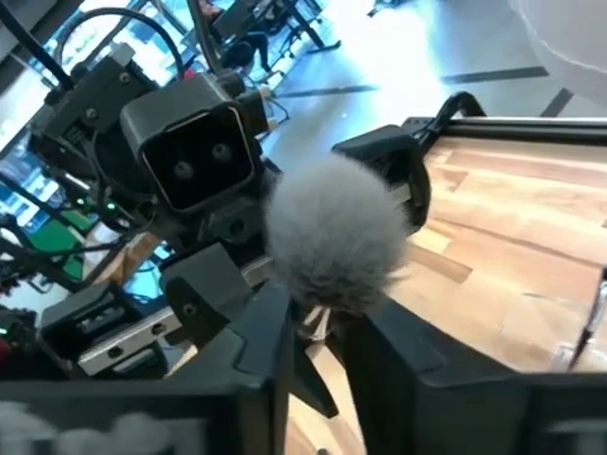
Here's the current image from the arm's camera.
How far does point (x=129, y=369) lie from the point of view of this shot?
Answer:
17.5 cm
Tell me the distance from the camera to point (x=530, y=269).
Answer:
42.6 cm
what depth is point (x=603, y=321) at
Answer:
35.4 cm
depth of point (x=71, y=139)
Answer:
20.8 cm
ok so point (x=6, y=94) and point (x=492, y=218), which one is further away from the camera in this shot
Answer:
Point (x=6, y=94)
What's the depth of point (x=215, y=145) in this frame?
Answer:
16.9 cm
